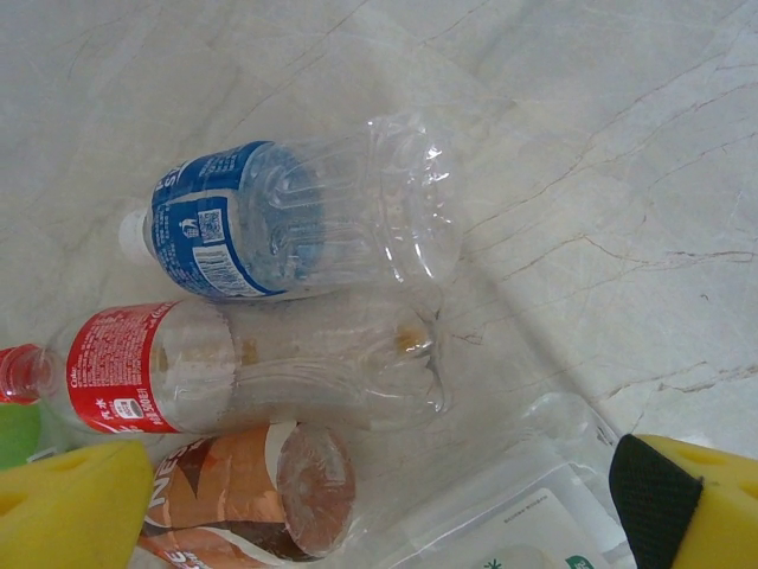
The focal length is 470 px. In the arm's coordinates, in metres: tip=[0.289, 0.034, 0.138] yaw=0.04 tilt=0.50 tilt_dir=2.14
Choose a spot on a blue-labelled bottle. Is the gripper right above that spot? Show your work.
Blue-labelled bottle: pixel (286, 227)
Going straight down, the gripper lands at: (439, 374)
Gap right in the picture: about -0.052 m
Gap up in the picture: about 0.055 m
Picture right, in the arm's axes = (cos(yaw), sin(yaw)) = (cos(0.04), sin(0.04)) = (0.999, 0.040)
Picture up, in the arm's axes = (-sin(yaw), cos(yaw)) = (-0.040, 0.999)
Move = gap right * picture right + gap up * picture up = -0.052 * (0.999, 0.040) + 0.055 * (-0.040, 0.999) = (-0.054, 0.053) m
Goal = tip + move = (0.289, 0.034) + (-0.054, 0.053) = (0.235, 0.087) m
Length of the move = sqrt((-0.054)^2 + 0.053^2) = 0.076 m
Lined up (within 0.02 m)? 0.076 >= 0.02, so no
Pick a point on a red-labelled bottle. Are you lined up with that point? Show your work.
Red-labelled bottle: pixel (238, 369)
Going straight down, the gripper lands at: (439, 374)
Gap right in the picture: about -0.088 m
Gap up in the picture: about -0.002 m
Picture right, in the arm's axes = (cos(yaw), sin(yaw)) = (cos(0.04), sin(0.04)) = (0.999, 0.040)
Picture up, in the arm's axes = (-sin(yaw), cos(yaw)) = (-0.040, 0.999)
Move = gap right * picture right + gap up * picture up = -0.088 * (0.999, 0.040) + (-0.002) * (-0.040, 0.999) = (-0.088, -0.006) m
Goal = tip + move = (0.289, 0.034) + (-0.088, -0.006) = (0.201, 0.028) m
Length of the move = sqrt((-0.088)^2 + (-0.006)^2) = 0.088 m
Lined up (within 0.02 m)? 0.088 >= 0.02, so no
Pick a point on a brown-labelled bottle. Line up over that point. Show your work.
Brown-labelled bottle: pixel (250, 486)
Going straight down, the gripper lands at: (439, 374)
Gap right in the picture: about -0.073 m
Gap up in the picture: about -0.045 m
Picture right, in the arm's axes = (cos(yaw), sin(yaw)) = (cos(0.04), sin(0.04)) = (0.999, 0.040)
Picture up, in the arm's axes = (-sin(yaw), cos(yaw)) = (-0.040, 0.999)
Move = gap right * picture right + gap up * picture up = -0.073 * (0.999, 0.040) + (-0.045) * (-0.040, 0.999) = (-0.071, -0.048) m
Goal = tip + move = (0.289, 0.034) + (-0.071, -0.048) = (0.218, -0.014) m
Length of the move = sqrt((-0.071)^2 + (-0.048)^2) = 0.086 m
Lined up before moving (within 0.02 m)? 0.086 >= 0.02, so no
